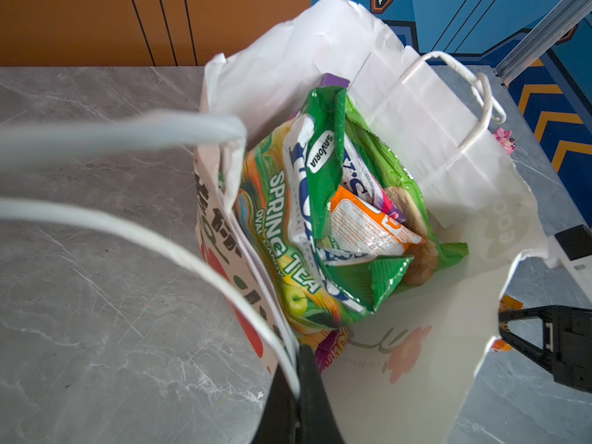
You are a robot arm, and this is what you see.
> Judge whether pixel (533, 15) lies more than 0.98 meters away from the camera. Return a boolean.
False
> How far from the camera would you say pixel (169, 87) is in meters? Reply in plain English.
It's 0.426 meters away.
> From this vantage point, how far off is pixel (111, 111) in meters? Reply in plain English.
Looks like 0.392 meters.
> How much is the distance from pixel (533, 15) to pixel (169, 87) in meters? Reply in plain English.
I'd say 0.806 meters.
